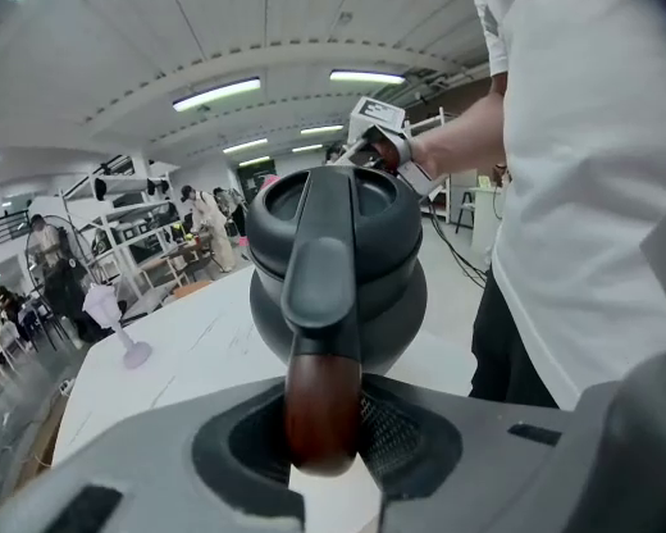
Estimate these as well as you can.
Question: At what distance from the camera does the spot at pixel (425, 191) appear?
Answer: Approx. 0.229 metres

Question: At what distance from the camera does the spot at pixel (343, 100) appear?
Answer: Approx. 3.880 metres

Question: In this photo, does the spot at pixel (188, 290) lie less than 0.7 metres from the point the shot was taken from? True or false?
Answer: False

Question: What's nearer the camera in this picture, the spot at pixel (311, 376) or the spot at pixel (243, 306)?
Answer: The spot at pixel (311, 376)

Question: what depth is the spot at pixel (319, 359) at
Answer: Approx. 0.066 metres

Question: How far is the spot at pixel (319, 359) located from the spot at pixel (243, 306)?
Answer: Approx. 0.418 metres

